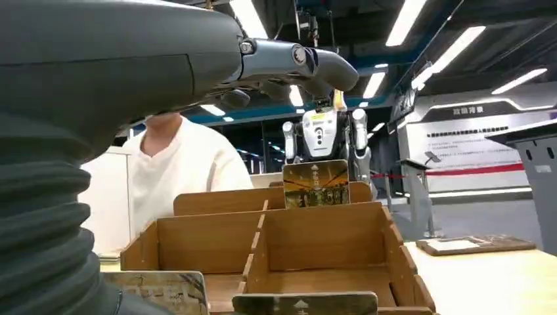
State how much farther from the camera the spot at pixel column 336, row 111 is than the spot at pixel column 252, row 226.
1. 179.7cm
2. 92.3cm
1.
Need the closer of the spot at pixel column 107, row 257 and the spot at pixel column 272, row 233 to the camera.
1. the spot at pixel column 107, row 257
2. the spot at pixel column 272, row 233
2.
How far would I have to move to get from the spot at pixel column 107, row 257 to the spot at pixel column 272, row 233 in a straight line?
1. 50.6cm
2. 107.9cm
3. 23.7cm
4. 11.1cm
1.
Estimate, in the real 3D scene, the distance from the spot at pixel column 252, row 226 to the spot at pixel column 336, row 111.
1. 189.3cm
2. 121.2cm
1.
